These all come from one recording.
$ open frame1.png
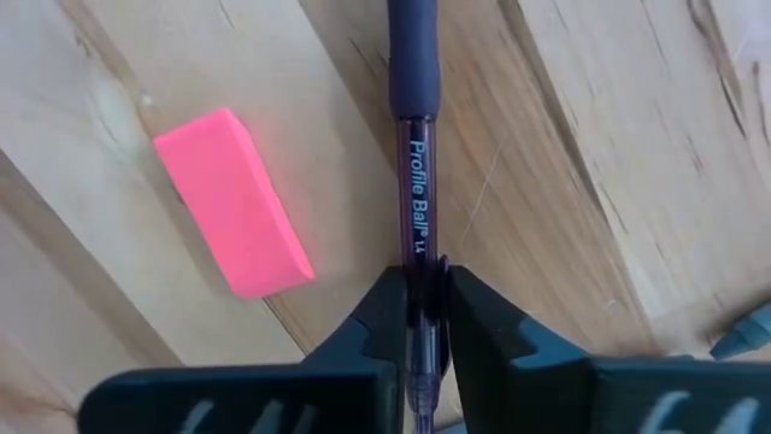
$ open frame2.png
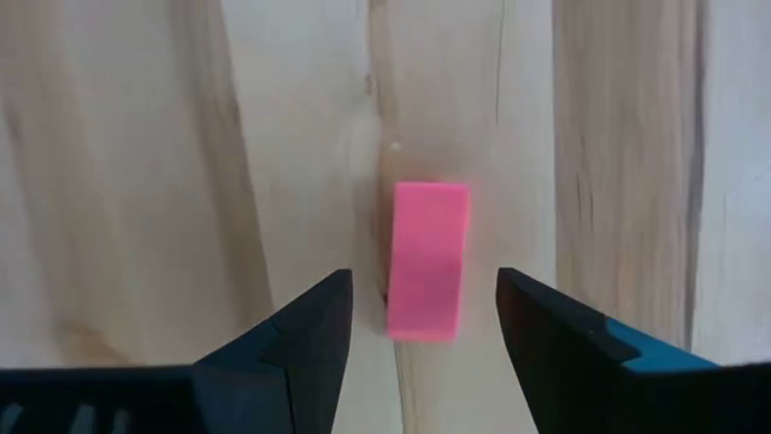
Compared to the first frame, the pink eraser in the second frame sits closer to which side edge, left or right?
Right

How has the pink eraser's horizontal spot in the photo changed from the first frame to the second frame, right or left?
Right

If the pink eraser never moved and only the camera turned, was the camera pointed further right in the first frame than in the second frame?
Yes

